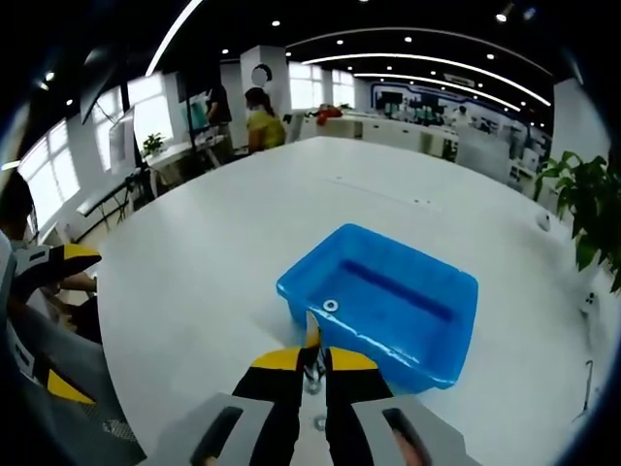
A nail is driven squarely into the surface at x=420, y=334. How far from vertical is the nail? 1 degree
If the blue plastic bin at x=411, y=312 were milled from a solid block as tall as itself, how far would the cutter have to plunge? 5.1 centimetres
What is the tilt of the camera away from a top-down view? 55 degrees
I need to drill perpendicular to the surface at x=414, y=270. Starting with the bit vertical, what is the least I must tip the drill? 82 degrees
